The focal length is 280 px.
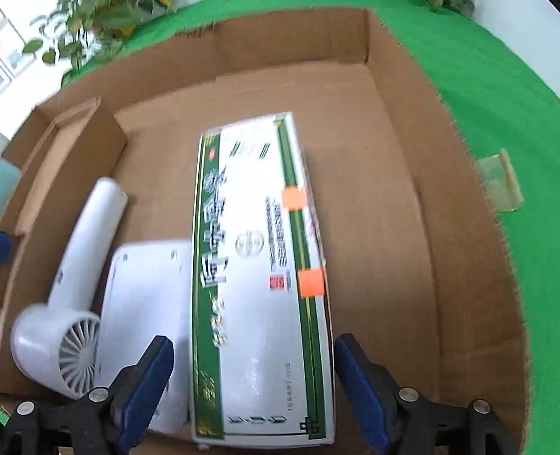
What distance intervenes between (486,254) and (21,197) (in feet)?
1.094

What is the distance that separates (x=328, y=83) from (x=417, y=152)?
0.399 ft

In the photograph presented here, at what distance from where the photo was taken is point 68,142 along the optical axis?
190 millimetres

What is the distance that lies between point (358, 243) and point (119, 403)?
0.454 feet

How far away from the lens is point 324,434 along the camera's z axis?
0.077 m

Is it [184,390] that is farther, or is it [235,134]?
[235,134]

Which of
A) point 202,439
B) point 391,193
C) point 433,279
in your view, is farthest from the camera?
point 391,193

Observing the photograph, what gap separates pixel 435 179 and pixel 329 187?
68mm

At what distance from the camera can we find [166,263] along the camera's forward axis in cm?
13.5

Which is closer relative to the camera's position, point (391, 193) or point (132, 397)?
point (132, 397)

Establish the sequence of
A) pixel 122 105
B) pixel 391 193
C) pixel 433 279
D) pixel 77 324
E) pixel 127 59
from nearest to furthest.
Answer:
1. pixel 77 324
2. pixel 433 279
3. pixel 391 193
4. pixel 127 59
5. pixel 122 105

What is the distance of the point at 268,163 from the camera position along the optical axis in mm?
134

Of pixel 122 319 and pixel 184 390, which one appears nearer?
pixel 184 390

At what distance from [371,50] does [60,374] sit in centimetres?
35.5

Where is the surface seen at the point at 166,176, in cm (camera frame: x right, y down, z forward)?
(-9.0, -4.3, 20.6)

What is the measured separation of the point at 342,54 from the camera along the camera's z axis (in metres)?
0.240

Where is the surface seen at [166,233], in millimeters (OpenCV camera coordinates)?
(-78, 3, 178)

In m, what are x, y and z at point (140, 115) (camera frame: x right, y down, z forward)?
(-0.155, -0.136, 0.270)

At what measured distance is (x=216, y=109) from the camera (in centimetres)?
23.9

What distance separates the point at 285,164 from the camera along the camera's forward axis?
131mm

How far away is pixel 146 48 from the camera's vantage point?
0.722 ft

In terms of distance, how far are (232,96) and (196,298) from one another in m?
0.209

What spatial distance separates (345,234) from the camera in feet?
0.515
